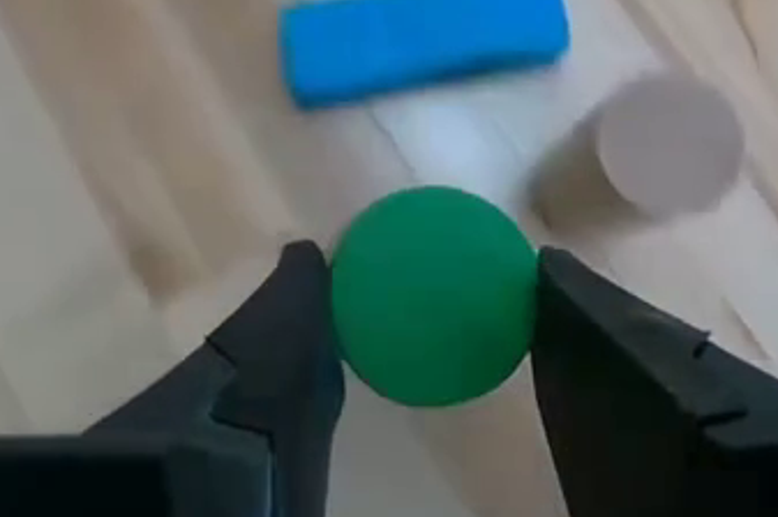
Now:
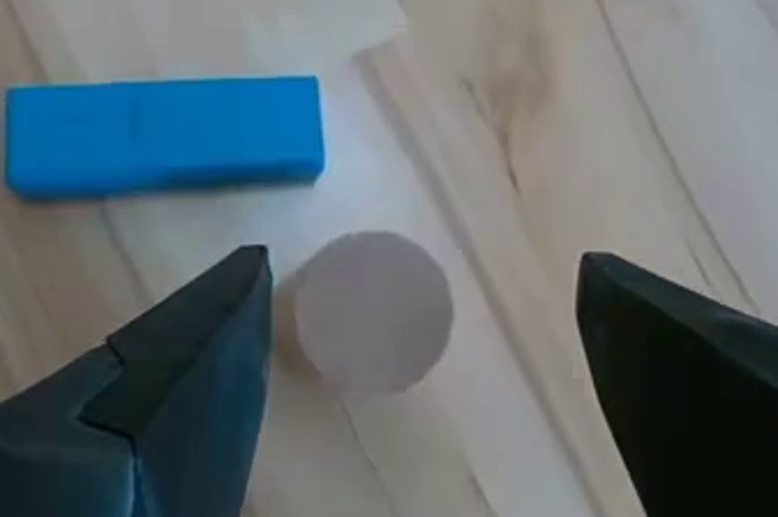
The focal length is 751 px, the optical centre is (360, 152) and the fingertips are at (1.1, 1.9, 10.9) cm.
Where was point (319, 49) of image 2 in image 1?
out of view
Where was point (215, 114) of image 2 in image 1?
[464, 6]
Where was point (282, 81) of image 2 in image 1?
out of view
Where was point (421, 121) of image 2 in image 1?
out of view
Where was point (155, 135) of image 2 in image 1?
[415, 36]
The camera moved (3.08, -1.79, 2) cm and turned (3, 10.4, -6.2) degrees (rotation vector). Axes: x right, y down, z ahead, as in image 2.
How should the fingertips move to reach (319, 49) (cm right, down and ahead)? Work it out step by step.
Same point in image 1: out of view, so can't triangulate
Estimated depth: about 21.3 cm
Right of the camera = (x - centre x) * depth / focal length = (319 - 360) * 21.3 / 751 = -1.2 cm
Down from the camera = (y - centre y) * depth / focal length = (49 - 152) * 21.3 / 751 = -2.9 cm
From the fingertips = (right, down, depth) - fingertips = (-1.2, -2.9, 21.3) - (1.1, 1.9, 10.9) = (-2.3, -4.8, 10.4) cm
Between the fingers? no
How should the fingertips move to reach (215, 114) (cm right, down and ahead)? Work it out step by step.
Same point in image 1: (464, 6)
Lens distortion: small
Corrected for the turn = (464, 6) rotated by (-3, -10.4, 6.2) degrees = (340, 52)
Disparity in x = 340 - 215 = 125 px
Pixels from centre = 340 - 360 = -20 px
Depth = (focal length * move right - pixels from centre * move ahead) / disparity = (751 * 3.08 - (-20) * 2) / 125 = (2313.08 - (-40)) / 125 = 2353.08 / 125 = 18.8 cm
Right of the camera = (x - centre x) * depth / focal length = (215 - 360) * 18.8 / 751 = -3.6 cm
Down from the camera = (y - centre y) * depth / focal length = (114 - 152) * 18.8 / 751 = -1.0 cm
From the fingertips = (right, down, depth) - fingertips = (-3.6, -1.0, 18.8) - (1.1, 1.9, 10.9) = (-4.7, -2.9, 7.9) cm
Between the fingers? no
